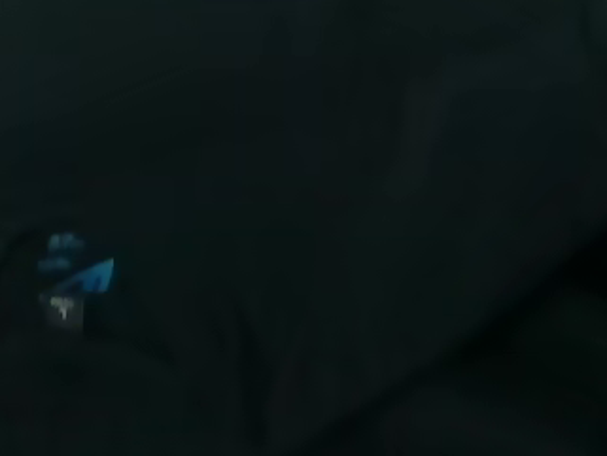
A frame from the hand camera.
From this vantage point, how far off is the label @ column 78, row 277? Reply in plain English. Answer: The label @ column 78, row 277 is at a depth of 42.7cm.
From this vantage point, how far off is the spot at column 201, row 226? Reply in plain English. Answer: The spot at column 201, row 226 has a depth from the camera of 39.1cm.
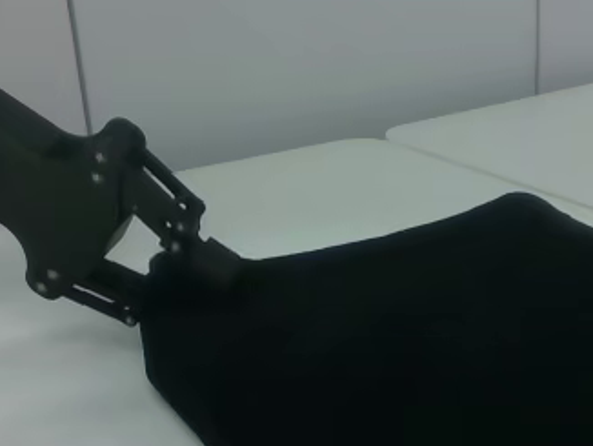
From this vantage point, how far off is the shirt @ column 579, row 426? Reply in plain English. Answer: The shirt @ column 579, row 426 is at a depth of 39.7cm.
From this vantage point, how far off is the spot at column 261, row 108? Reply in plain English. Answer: The spot at column 261, row 108 has a depth from the camera of 87.5cm.
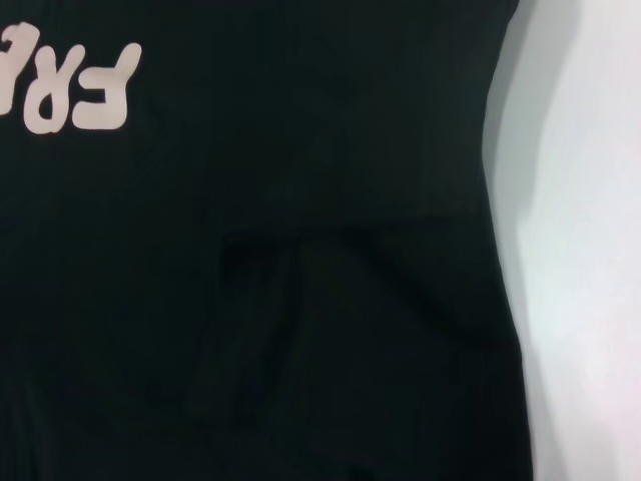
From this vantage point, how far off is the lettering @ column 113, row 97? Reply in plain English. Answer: The lettering @ column 113, row 97 is at a depth of 30.1cm.
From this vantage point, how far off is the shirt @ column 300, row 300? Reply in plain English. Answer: The shirt @ column 300, row 300 has a depth from the camera of 23.6cm.
